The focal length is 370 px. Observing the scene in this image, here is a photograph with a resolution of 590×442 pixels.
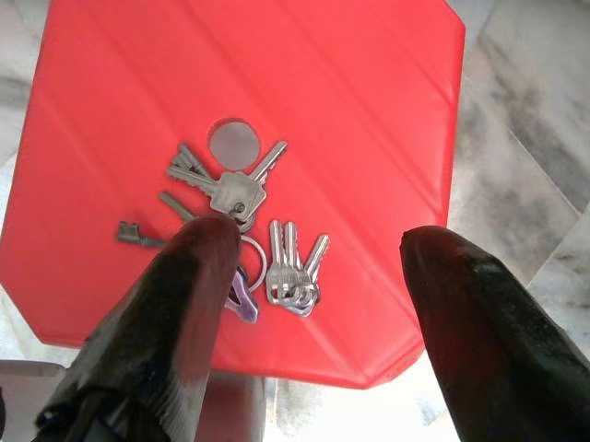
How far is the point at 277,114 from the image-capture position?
0.211 metres

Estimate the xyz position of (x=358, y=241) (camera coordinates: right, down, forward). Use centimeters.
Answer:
(3.5, 1.3, 20.3)

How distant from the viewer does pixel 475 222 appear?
64.4 centimetres

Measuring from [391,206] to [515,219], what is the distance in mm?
552

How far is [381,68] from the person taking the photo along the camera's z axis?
0.214 metres

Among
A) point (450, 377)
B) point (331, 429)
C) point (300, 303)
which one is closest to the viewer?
point (450, 377)

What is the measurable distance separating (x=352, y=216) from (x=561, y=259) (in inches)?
24.34

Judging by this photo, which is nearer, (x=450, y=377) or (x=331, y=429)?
(x=450, y=377)

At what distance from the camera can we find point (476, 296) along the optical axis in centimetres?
6.5

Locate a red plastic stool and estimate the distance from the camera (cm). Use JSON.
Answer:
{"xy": [369, 110], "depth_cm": 21.1}

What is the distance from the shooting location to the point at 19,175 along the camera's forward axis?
208mm

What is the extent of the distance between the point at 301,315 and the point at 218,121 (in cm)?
11.8

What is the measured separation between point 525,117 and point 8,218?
751 millimetres

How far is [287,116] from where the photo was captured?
210 millimetres

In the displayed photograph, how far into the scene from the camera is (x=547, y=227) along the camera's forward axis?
0.644m

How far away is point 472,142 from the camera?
25.85 inches

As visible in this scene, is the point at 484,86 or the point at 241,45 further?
the point at 484,86

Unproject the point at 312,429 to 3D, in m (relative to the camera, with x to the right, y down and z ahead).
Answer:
(0.032, 0.352, 0.614)
